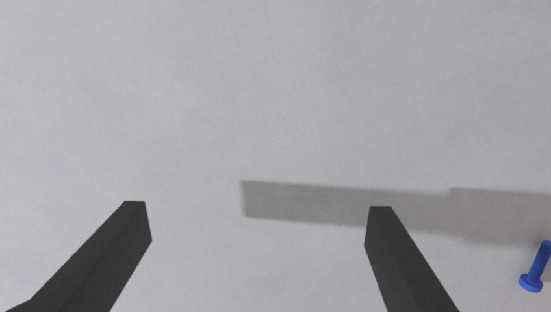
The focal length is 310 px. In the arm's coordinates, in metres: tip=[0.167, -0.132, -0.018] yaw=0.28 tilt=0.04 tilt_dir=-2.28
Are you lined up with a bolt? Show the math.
Bolt: pixel (537, 269)
Spot straight below the gripper: (262, 195)
Offset right in the image ≈ 0.139 m
Offset up in the image ≈ -0.033 m
Image right, in the arm's axes = (cos(yaw), sin(yaw)) = (cos(0.28), sin(0.28)) = (0.961, 0.276)
Image up, in the arm's axes = (-sin(yaw), cos(yaw)) = (-0.276, 0.961)
Move = offset right · image right + offset up · image up = 0.139 · (0.961, 0.276) + (-0.033) · (-0.276, 0.961) = (0.143, 0.007) m
Target = tip + move = (0.167, -0.132) + (0.143, 0.007) = (0.310, -0.125) m
Distance to move = √(0.143² + 0.007²) = 0.143 m
Lined up (within 0.02 m)? 0.143 ≥ 0.02, so no
